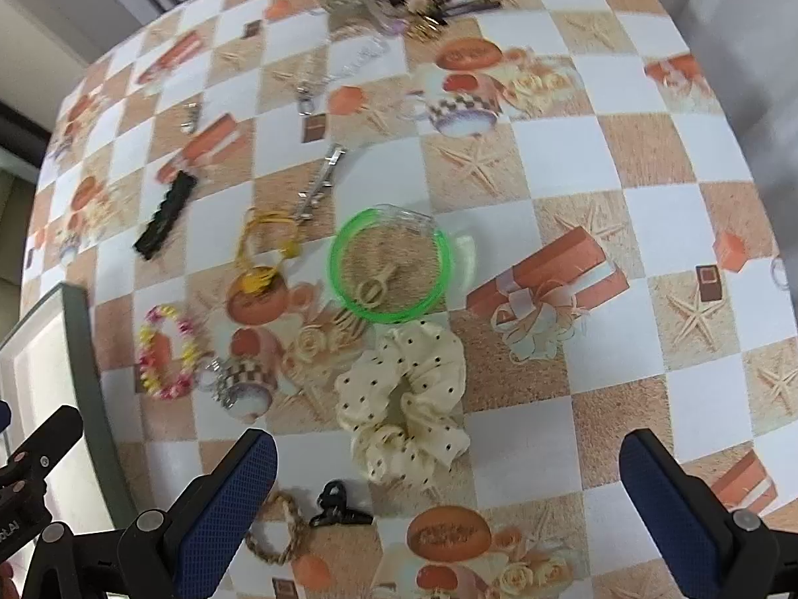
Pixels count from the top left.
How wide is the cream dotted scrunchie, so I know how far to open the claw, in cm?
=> 6.6
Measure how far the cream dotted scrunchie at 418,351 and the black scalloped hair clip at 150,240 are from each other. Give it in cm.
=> 25.2
